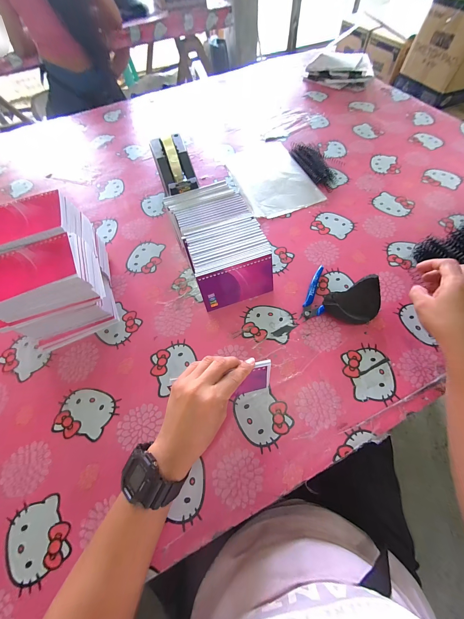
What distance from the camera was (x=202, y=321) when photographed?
40.7 cm

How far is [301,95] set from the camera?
79.1cm

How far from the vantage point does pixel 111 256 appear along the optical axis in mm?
480

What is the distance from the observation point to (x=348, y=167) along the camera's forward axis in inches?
22.79

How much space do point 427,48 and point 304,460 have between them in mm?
2020

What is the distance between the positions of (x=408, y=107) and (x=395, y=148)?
0.763 ft

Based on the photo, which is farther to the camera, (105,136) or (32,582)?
(105,136)

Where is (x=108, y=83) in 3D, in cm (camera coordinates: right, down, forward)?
(-64.0, -116.8, 117.4)

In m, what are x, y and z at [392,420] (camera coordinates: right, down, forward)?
(0.229, 0.159, 0.324)

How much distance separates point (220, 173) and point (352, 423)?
2.037 ft

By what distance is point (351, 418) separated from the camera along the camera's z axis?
32.7cm

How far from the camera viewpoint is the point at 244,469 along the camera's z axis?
30.9 centimetres

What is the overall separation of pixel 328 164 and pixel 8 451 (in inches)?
33.06

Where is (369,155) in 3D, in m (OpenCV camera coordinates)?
(0.365, -0.408, 0.603)

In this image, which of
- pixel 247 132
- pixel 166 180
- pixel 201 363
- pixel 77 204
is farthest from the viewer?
pixel 247 132

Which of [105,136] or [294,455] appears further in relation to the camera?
[105,136]

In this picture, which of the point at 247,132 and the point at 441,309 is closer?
the point at 441,309

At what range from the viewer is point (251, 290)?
1.353 ft

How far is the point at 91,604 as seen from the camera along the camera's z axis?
203 mm

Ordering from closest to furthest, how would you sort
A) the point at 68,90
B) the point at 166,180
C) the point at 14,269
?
the point at 14,269 → the point at 166,180 → the point at 68,90

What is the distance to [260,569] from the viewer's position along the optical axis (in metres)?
0.273

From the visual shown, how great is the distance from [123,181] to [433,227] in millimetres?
742

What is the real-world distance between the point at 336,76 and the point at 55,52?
1.279m
